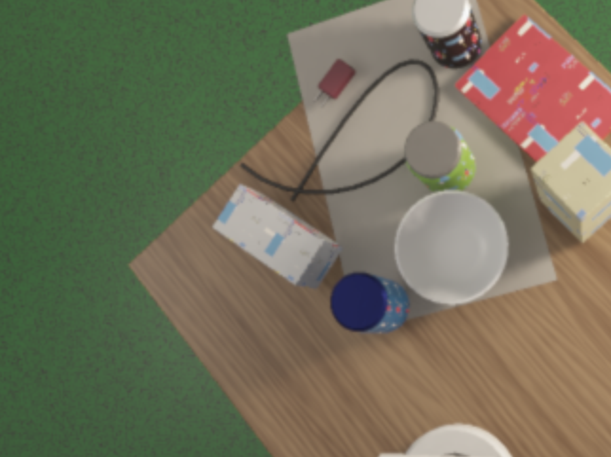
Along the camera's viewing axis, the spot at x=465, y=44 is 0.948 m out.
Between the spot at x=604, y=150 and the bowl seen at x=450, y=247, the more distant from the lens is the bowl seen at x=450, y=247.
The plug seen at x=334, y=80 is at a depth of 1.049 m.
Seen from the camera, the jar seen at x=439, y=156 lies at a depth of 0.895 m.
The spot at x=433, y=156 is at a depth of 0.897 m.
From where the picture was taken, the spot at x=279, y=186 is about 1.068 m away.
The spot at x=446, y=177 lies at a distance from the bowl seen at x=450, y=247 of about 0.114 m.
